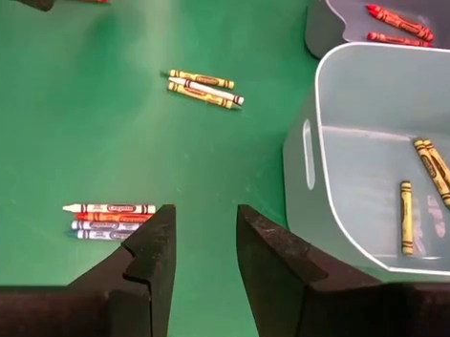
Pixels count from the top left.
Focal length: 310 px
> Camera distance of the yellow crayon at pixel column 446, row 173, in inches? No need to be exact. Return JSON.
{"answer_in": 14}
> Camera distance of the yellow-orange crayon at pixel column 175, row 87, in inches? No need to be exact. Return JSON.
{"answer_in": 15}
> Camera distance of the teal bin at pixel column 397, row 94, in inches? No need to be exact. Return JSON.
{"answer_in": 12}
> Camera distance of the yellow-green crayon at pixel column 406, row 185, in inches? No need to be exact. Return JSON.
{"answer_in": 13}
> How far to the left or right of where the gripper is pointing is the yellow-green crayon at pixel column 406, row 185, in inches? No need to be exact. Return JSON. Use signs: + is right.
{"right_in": 9}
